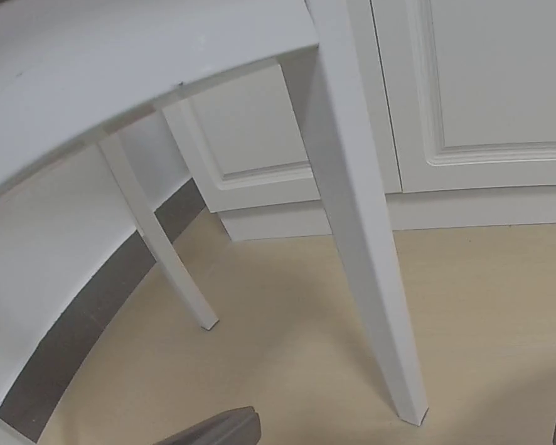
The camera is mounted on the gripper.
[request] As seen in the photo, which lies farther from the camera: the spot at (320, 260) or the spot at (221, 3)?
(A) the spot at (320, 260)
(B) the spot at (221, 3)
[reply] A
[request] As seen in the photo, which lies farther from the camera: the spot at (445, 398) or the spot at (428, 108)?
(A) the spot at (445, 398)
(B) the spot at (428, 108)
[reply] B
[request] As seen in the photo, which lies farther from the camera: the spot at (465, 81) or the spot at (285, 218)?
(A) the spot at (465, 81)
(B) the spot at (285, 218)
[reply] B
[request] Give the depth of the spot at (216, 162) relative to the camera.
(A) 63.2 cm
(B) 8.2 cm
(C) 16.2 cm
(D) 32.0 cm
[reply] A
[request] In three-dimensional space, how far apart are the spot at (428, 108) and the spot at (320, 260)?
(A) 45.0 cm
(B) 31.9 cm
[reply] B
